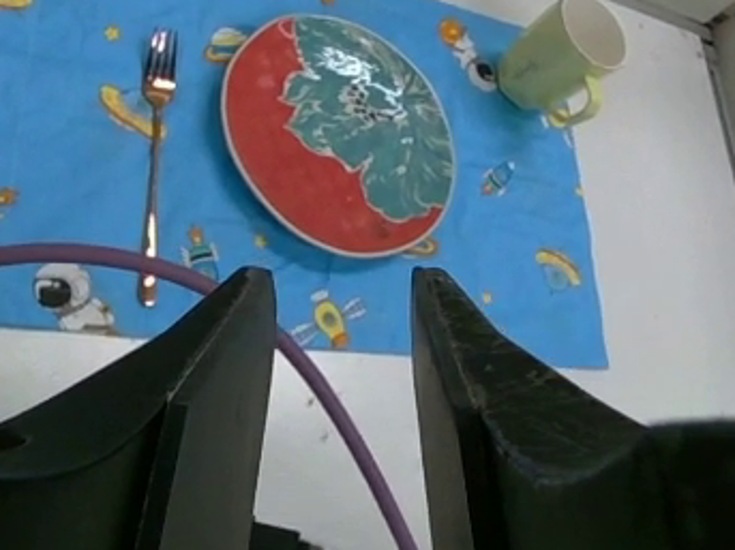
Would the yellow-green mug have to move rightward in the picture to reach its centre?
no

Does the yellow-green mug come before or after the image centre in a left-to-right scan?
after

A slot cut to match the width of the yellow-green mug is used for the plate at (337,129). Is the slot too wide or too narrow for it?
too narrow

